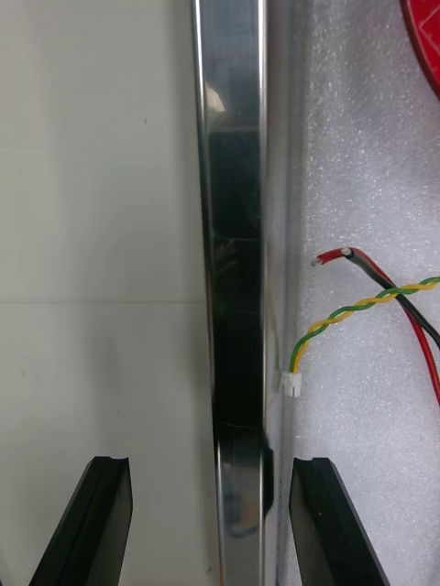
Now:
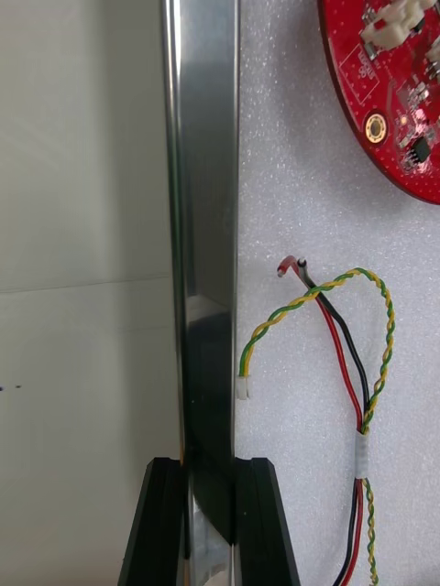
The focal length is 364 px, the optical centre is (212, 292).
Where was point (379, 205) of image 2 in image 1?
out of view
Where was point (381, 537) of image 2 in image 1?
out of view
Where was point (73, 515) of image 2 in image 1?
out of view
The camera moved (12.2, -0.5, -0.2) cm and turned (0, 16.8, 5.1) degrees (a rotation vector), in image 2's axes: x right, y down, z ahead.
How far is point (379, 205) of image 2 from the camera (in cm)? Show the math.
In image 1: out of view, so can't triangulate
Estimated depth ~ 12.8 cm
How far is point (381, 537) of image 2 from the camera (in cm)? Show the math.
In image 1: out of view, so can't triangulate
Estimated depth ~ 20.4 cm
